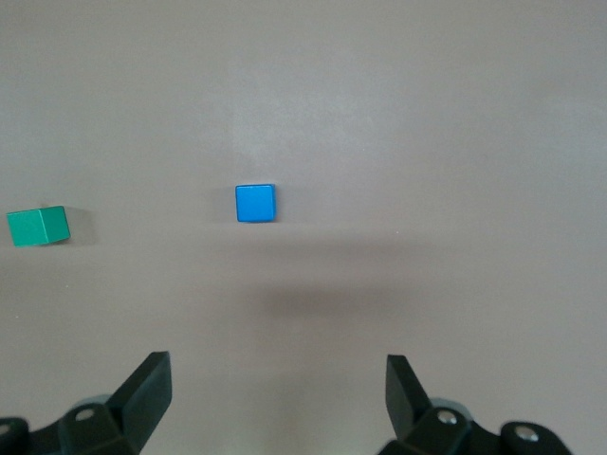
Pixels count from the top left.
### Working right-to-left across the frame, which of the blue block seen at (256, 199) and the green block seen at (39, 227) gets handled last, the blue block seen at (256, 199) or the green block seen at (39, 227)?
the green block

### If this image were projected onto a thin translucent screen, which side of the green block seen at (39, 227) would the blue block seen at (256, 199) seem to be on, right or left, to someone standing behind the screen?
left

